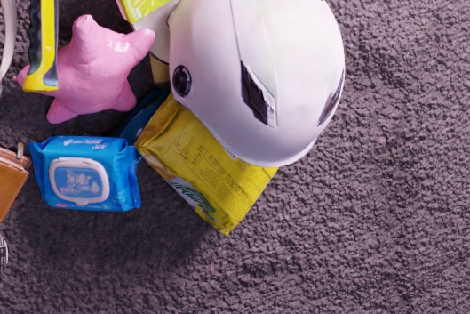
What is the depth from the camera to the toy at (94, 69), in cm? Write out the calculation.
Edge pixels: (89, 14), (60, 123)
Physical size parallel to the image plane ≈ 14.4 cm
Apparent size = √((89 - 60)² + (123 - 14)²) = 113 px
Focal length ≈ 820 px
Depth = focal length × physical size / apparent size = 820 × 14.4 / 113 = 104.5 cm
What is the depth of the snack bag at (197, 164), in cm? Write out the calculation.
Edge pixels: (145, 125), (254, 203)
Physical size parallel to the image plane ≈ 18.5 cm
Apparent size = √((254 - 145)² + (203 - 125)²) = 134 px
Depth = focal length × physical size / apparent size = 820 × 18.5 / 134 = 113.2 cm
